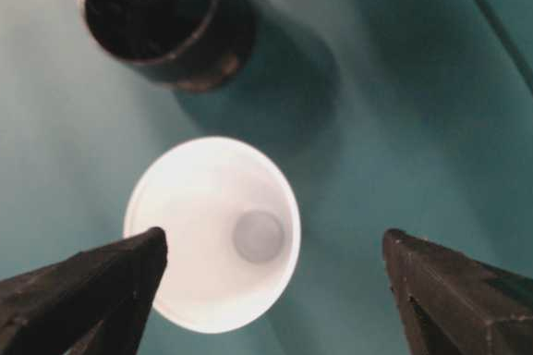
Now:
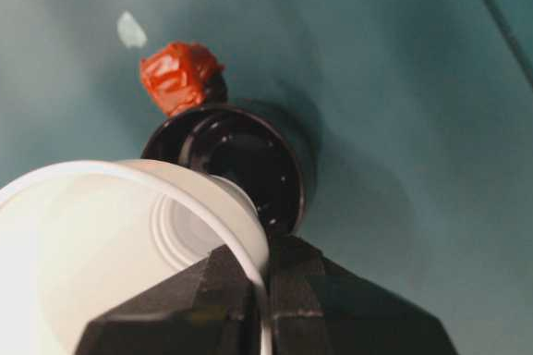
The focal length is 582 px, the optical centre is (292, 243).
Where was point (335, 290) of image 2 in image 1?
on the gripper
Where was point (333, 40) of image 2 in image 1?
out of view
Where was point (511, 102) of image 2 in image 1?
out of view
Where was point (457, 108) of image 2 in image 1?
out of view
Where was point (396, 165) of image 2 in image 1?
[323, 23]
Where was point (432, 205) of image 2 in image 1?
[356, 60]
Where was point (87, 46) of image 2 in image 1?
out of view
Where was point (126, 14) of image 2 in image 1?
out of view
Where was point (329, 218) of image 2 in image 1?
[259, 76]
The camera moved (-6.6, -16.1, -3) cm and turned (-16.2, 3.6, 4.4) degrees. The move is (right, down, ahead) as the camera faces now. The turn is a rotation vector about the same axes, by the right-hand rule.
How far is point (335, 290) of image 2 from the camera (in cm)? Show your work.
Same point in image 1: it moves with the camera, so can't triangulate
Estimated depth ≈ 8.2 cm
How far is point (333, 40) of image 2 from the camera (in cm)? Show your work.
Same point in image 1: out of view, so can't triangulate
Estimated depth ≈ 28.3 cm
